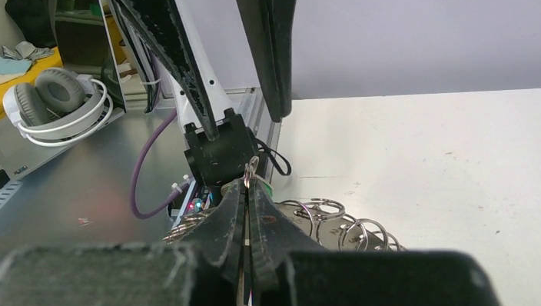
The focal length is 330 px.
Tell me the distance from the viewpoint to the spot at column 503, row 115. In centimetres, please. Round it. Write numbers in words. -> fifty-three centimetres
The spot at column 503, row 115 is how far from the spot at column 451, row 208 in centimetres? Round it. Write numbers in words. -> twenty-two centimetres
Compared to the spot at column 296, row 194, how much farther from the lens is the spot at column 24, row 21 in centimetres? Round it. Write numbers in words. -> one hundred seventy-four centimetres
